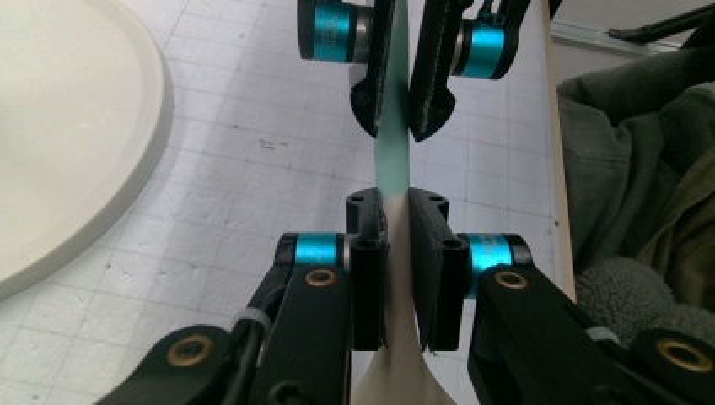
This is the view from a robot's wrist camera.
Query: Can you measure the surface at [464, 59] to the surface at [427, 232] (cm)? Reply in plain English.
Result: Straight-line distance, the surface at [464, 59] to the surface at [427, 232]: 5.0 cm.
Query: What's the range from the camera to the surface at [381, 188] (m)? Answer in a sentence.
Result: The distance from the camera to the surface at [381, 188] is 0.095 m.
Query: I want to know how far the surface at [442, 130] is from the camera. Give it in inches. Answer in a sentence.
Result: The surface at [442, 130] appears at a camera distance of 8.4 in.
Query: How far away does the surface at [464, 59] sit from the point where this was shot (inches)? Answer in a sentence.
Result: Along the camera's viewing axis, the surface at [464, 59] is 3.9 in out.
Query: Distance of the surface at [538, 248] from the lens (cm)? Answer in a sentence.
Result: The camera sees the surface at [538, 248] at a depth of 18.8 cm.
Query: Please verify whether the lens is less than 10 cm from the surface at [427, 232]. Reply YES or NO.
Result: YES
